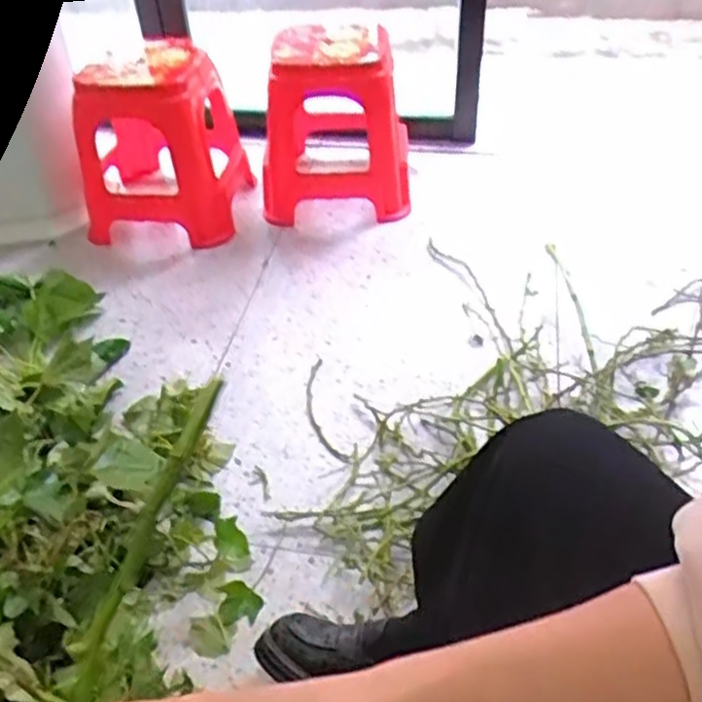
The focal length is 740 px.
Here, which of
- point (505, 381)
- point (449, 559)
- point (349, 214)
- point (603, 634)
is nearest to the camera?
point (603, 634)

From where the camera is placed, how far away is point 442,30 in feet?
8.341

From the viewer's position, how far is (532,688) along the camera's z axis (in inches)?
12.64

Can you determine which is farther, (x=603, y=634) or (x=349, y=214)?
(x=349, y=214)

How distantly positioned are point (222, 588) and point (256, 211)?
0.945 m

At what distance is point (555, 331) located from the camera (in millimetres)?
1333

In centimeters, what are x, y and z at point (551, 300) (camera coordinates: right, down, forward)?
(36.3, -9.1, 133.6)

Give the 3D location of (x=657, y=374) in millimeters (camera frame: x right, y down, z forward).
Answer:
(526, 41, 1267)

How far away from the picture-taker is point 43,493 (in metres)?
0.758

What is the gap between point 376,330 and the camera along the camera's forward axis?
1422 mm

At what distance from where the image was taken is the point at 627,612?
1.115 feet

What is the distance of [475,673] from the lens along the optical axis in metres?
0.320

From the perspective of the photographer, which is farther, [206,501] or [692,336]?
[692,336]

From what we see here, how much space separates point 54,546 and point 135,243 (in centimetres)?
101.1

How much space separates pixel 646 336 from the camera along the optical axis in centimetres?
130.9

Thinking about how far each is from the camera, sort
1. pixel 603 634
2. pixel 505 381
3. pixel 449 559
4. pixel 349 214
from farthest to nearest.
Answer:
pixel 349 214
pixel 505 381
pixel 449 559
pixel 603 634

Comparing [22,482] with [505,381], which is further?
[505,381]

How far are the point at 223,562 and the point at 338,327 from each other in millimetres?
530

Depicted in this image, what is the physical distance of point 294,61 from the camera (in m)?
1.517

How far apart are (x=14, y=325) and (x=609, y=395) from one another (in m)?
1.111

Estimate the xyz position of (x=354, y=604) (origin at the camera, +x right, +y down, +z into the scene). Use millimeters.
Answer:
(5, 335, 977)

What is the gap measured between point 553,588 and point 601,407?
0.599 m

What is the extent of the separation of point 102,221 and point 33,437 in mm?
675
